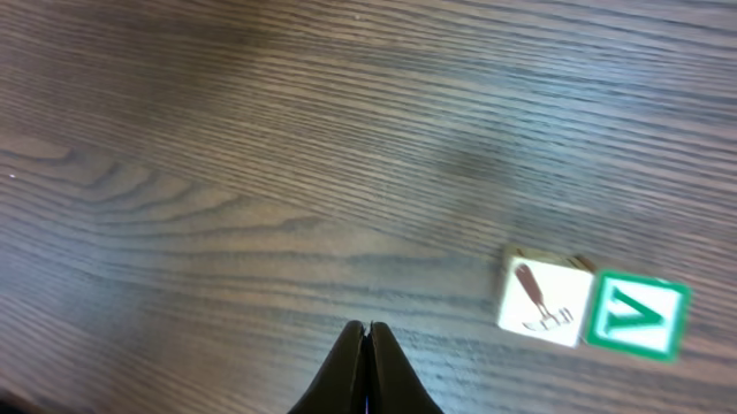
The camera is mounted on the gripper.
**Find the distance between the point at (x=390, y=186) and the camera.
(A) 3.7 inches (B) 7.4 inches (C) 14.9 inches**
(B)

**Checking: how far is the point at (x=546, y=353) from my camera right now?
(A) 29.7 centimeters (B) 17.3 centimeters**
(B)

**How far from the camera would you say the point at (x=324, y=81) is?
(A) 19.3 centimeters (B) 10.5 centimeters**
(A)

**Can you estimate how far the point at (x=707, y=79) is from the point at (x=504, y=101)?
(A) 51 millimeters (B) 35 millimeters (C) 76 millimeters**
(C)

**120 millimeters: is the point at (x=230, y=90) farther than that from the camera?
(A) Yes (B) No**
(A)

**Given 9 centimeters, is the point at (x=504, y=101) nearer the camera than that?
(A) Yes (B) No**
(B)

